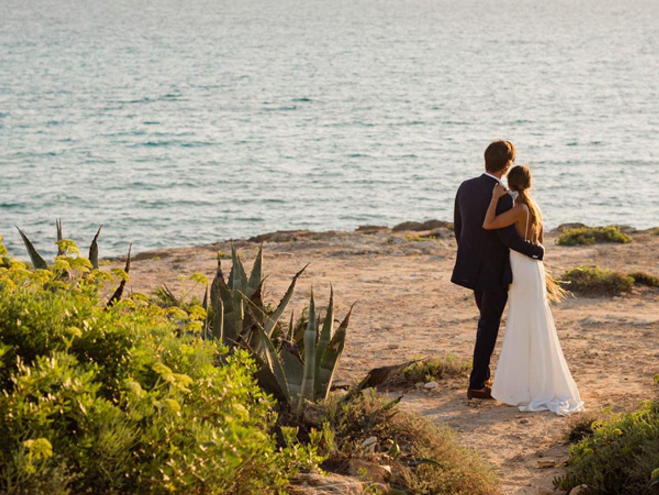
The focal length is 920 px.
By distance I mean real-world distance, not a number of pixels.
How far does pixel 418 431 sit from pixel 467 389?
8.44ft

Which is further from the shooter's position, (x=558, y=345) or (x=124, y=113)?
(x=124, y=113)

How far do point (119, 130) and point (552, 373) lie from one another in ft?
152

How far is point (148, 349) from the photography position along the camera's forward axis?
398 cm

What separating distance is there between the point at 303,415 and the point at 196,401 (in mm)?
1934

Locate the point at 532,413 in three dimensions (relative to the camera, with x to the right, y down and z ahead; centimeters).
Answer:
(173, 141, 778)

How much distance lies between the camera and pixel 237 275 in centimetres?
777

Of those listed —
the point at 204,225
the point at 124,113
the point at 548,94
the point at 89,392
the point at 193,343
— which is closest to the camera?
the point at 89,392

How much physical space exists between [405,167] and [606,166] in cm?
926

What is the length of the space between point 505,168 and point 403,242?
414 inches

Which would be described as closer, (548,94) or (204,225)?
(204,225)

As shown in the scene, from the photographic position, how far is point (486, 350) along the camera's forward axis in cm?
808

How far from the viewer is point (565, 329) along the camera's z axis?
11.0 metres

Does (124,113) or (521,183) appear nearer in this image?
(521,183)

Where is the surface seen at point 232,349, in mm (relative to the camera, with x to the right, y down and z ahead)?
(-727, 765, 6863)

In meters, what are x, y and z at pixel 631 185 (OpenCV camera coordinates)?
(12.42, -2.55, 37.37)

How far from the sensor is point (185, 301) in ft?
31.2

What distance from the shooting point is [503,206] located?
7588mm

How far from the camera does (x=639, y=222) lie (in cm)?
3043

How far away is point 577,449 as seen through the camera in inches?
246

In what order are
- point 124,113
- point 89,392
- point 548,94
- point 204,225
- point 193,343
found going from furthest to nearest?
point 548,94 > point 124,113 > point 204,225 > point 193,343 > point 89,392

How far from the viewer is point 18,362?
11.7ft

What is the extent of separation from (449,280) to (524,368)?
6323 millimetres
